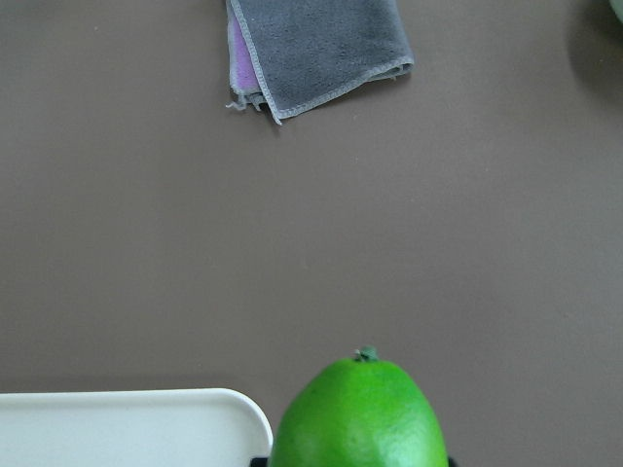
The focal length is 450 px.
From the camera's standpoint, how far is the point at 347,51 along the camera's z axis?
32.1 centimetres

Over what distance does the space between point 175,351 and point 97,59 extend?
0.797 ft

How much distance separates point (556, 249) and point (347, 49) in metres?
0.195

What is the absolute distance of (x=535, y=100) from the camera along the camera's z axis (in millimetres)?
303

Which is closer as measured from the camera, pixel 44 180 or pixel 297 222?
pixel 297 222

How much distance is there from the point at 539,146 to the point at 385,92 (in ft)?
0.358

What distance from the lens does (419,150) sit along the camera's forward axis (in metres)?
0.307

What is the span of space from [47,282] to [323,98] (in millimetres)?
239

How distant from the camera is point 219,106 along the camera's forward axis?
1.107 ft

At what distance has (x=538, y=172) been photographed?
0.292 meters

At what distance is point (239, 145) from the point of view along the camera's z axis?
0.328 metres

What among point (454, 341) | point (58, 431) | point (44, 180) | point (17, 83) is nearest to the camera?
point (454, 341)

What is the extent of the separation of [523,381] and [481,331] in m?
0.036

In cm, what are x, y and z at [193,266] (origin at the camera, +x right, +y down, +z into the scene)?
(-8.3, 2.4, 31.2)

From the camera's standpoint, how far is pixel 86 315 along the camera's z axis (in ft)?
1.033

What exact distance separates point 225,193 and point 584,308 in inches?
9.55

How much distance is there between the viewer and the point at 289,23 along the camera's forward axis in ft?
1.099

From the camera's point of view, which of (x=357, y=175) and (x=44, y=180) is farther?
(x=44, y=180)

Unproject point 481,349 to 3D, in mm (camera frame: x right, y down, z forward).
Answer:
(102, 71, 273)

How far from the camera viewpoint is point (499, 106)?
0.306 metres

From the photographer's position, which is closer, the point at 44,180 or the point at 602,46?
the point at 602,46

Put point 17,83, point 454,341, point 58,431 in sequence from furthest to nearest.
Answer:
point 17,83
point 58,431
point 454,341

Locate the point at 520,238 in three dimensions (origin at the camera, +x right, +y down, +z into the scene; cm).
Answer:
(13.1, 0.4, 28.4)
